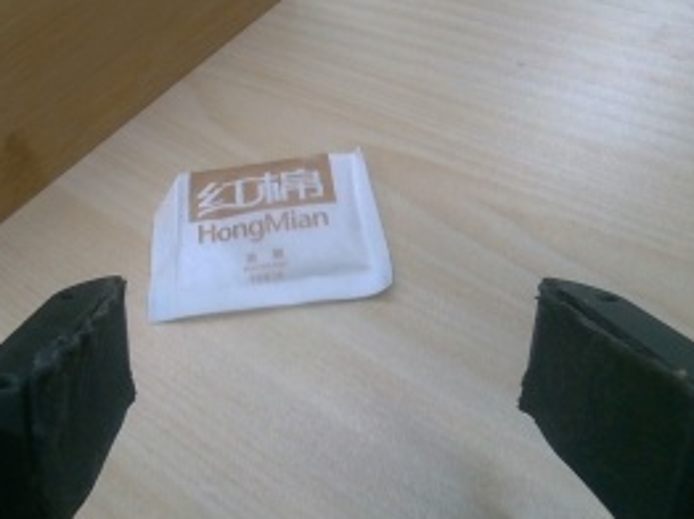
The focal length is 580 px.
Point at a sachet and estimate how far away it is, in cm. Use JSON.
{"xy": [268, 236], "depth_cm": 16.4}
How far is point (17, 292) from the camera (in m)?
0.173
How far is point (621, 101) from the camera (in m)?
0.188
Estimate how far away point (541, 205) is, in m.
0.168
